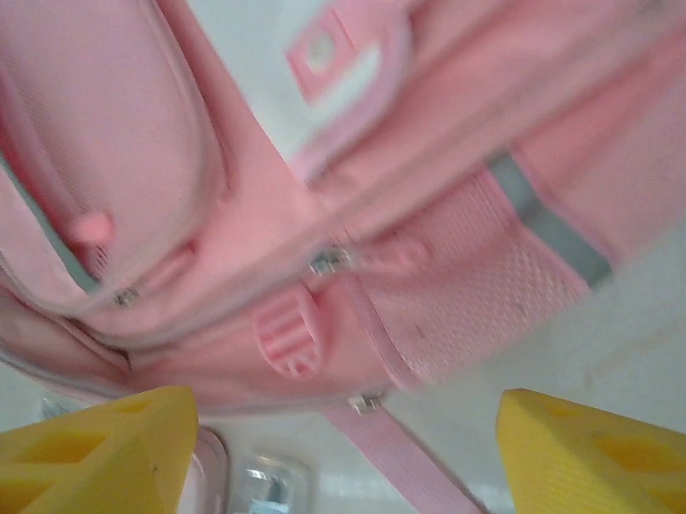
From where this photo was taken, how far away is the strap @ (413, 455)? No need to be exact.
I'd estimate 22 centimeters.
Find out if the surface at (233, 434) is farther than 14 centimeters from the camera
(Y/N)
Y.
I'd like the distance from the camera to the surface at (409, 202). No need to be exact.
Depth: 15 centimeters.
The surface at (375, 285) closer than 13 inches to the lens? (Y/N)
Y.
